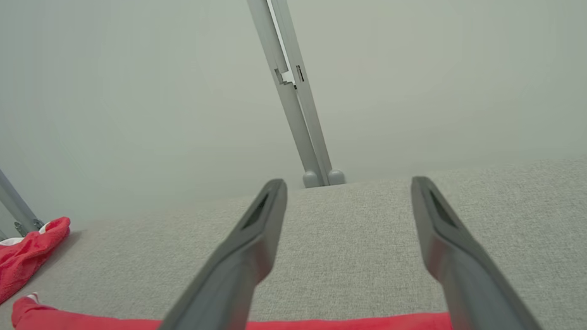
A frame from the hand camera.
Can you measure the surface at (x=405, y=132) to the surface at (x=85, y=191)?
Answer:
38.9 inches
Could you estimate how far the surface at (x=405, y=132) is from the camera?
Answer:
27.0 inches
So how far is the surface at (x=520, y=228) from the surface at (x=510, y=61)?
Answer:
17.8 inches
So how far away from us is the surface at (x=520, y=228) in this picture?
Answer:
10.5 inches
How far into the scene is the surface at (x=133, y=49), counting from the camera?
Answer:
30.8 inches
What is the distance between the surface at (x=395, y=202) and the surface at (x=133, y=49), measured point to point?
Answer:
28.4 inches
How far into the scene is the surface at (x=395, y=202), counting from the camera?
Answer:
14.5 inches
